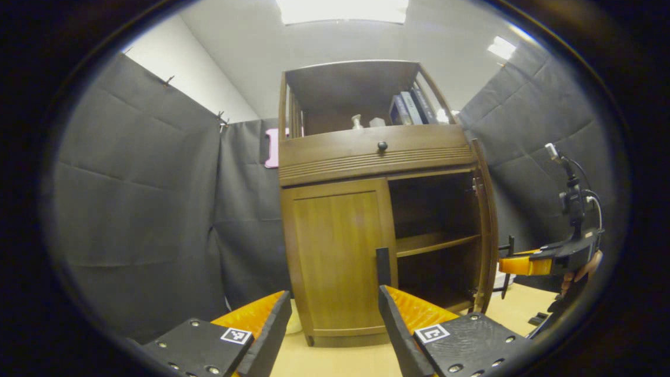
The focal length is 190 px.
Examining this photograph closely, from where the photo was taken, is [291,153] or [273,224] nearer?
[291,153]

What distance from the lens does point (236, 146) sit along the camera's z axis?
1243 mm

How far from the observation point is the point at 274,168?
1218 mm

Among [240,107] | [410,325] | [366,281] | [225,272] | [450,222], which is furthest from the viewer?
[240,107]

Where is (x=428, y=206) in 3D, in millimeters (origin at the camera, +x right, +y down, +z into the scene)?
(461, 98, 844)

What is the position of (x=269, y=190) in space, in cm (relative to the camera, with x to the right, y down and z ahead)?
(-42.7, 1.5, 117.9)

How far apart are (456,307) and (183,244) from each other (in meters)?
1.31

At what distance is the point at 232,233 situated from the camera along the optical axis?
1.08m

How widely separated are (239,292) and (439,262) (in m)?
1.27

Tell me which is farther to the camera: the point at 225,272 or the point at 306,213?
the point at 225,272

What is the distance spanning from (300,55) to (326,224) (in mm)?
2428

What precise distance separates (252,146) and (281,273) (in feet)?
3.35

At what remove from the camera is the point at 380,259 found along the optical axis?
0.47 metres

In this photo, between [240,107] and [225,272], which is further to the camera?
[240,107]

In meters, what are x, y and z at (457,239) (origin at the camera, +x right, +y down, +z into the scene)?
(0.416, 0.188, 0.516)

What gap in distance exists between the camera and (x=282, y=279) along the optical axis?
41.47 inches

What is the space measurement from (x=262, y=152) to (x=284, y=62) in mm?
1705

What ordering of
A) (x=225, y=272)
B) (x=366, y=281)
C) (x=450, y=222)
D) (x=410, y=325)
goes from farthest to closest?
(x=225, y=272) > (x=450, y=222) > (x=366, y=281) > (x=410, y=325)

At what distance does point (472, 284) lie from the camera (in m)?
0.46

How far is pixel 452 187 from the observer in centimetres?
66.2

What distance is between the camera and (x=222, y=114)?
133.7cm

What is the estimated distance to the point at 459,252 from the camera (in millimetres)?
607

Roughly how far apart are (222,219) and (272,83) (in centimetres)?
227.0
